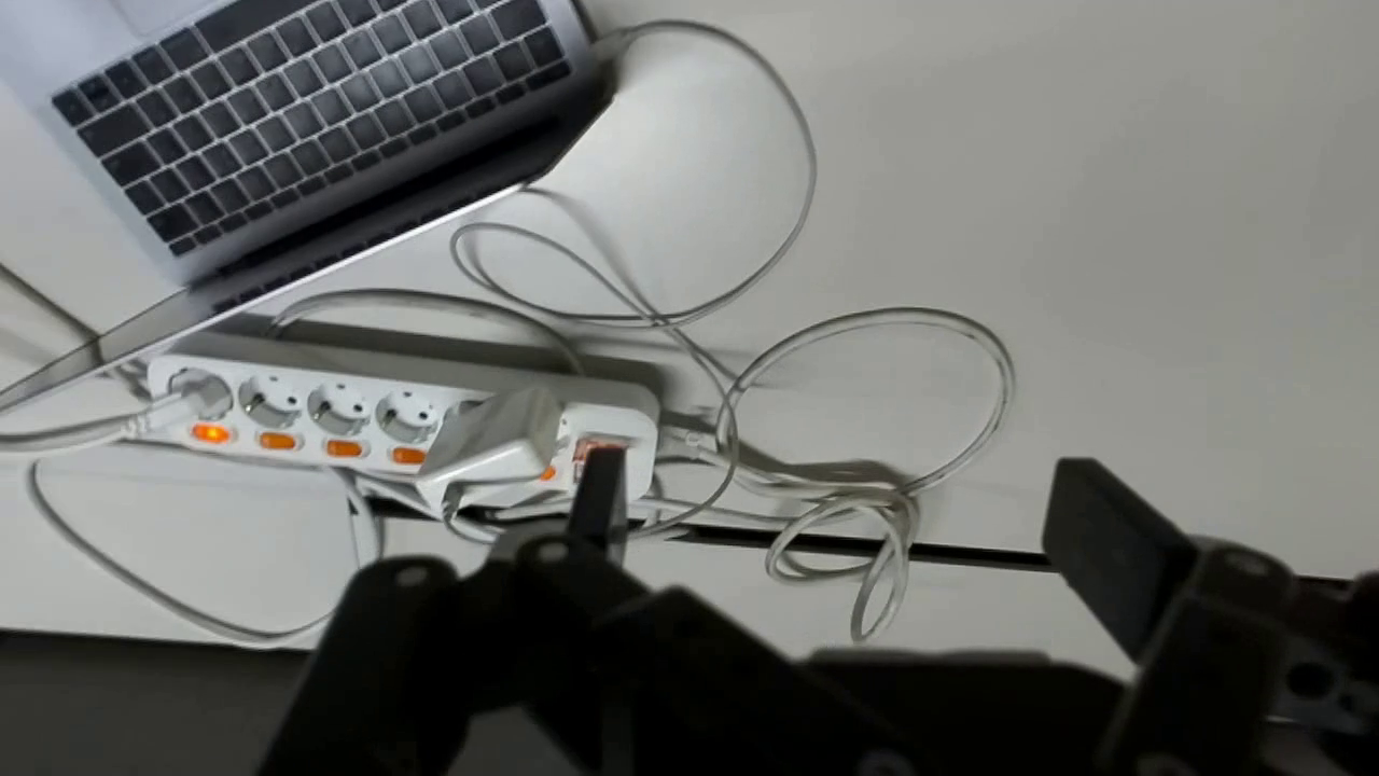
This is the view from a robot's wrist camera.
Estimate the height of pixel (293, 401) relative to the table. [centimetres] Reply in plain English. It's 3.2 cm up.
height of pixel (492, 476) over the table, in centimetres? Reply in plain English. It's 12.5 cm up.
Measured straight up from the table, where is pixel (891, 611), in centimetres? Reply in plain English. It's 1.5 cm up.
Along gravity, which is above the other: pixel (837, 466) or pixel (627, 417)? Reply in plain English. It's pixel (627, 417).
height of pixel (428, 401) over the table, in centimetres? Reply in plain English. Its height is 4.1 cm.
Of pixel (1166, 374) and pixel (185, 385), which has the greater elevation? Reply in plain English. It's pixel (185, 385).
